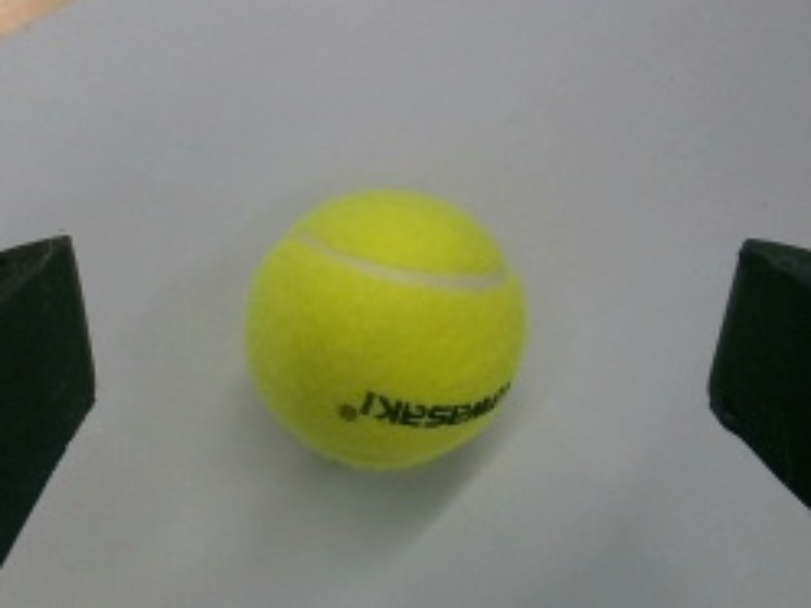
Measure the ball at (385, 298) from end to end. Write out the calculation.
Actual span ≈ 6.2 cm
Edge pixels: (385, 191), (385, 469)
Apparent span = 469 − 191 = 278 px
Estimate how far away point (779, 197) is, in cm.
23.9
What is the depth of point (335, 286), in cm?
14.5
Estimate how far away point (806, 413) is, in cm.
8.0
